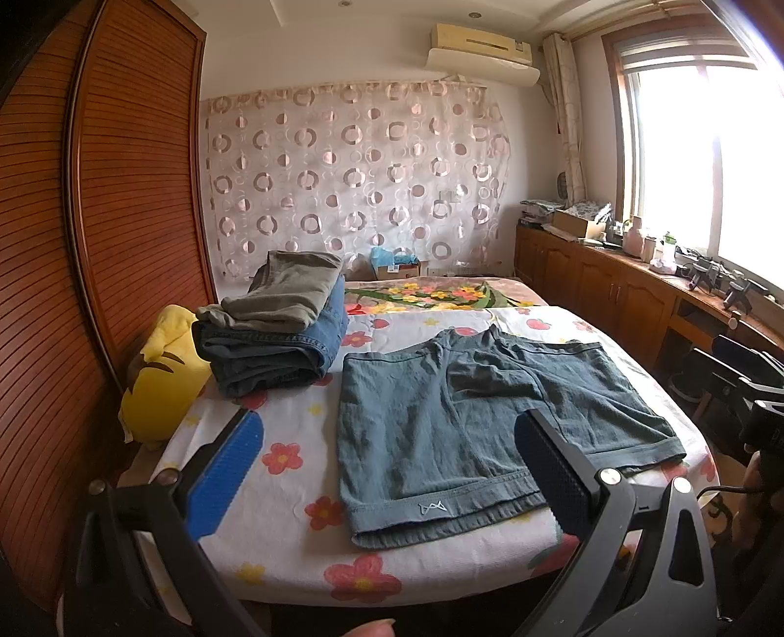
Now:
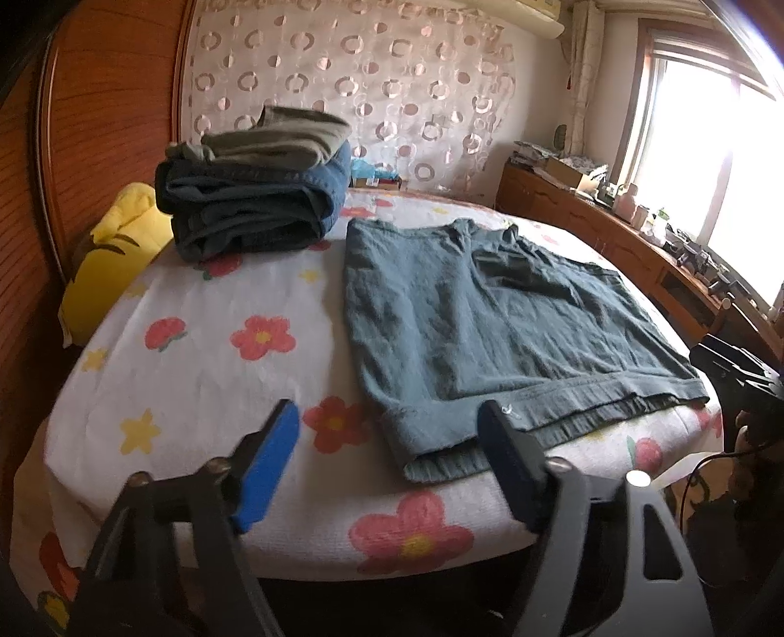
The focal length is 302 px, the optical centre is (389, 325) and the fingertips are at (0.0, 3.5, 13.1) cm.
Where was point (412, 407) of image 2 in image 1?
[363, 506]
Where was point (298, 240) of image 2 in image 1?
[306, 379]
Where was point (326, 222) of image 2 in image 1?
[322, 367]
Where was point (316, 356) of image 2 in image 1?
[316, 471]
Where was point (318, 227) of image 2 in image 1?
[318, 371]
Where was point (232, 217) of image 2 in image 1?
[254, 369]
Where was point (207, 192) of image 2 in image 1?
[233, 350]
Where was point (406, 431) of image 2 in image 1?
[355, 519]
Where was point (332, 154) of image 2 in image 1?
[319, 310]
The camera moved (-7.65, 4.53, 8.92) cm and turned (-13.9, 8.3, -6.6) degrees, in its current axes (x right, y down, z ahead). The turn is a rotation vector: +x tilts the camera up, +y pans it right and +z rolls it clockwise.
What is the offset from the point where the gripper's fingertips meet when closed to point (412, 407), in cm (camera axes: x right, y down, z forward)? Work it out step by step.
Match in image 1: (363, 506)
Lens distortion: too large to triangulate
Estimated depth ≈ 14.2 cm
Right of the camera = (x - centre x) × depth / focal length = (412 - 389) × 14.2 / 302 = 1.1 cm
Down from the camera = (y - centre y) × depth / focal length = (407 - 325) × 14.2 / 302 = 3.9 cm
From the fingertips = (right, down, depth) - fingertips = (1.1, 3.9, 14.2) - (0.0, 3.5, 13.1) = (1.1, 0.4, 1.1) cm
Between the fingers? maybe
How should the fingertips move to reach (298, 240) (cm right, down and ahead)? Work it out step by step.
Match in image 1: (306, 379)
Lens distortion: too large to triangulate
Estimated depth ≈ 27.1 cm
Right of the camera ≈ -8.8 cm
Down from the camera ≈ -8.1 cm
From the fingertips = (right, down, depth) - fingertips = (-8.8, -8.1, 27.1) - (0.0, 3.5, 13.1) = (-8.8, -11.6, 14.0) cm
Between the fingers? no
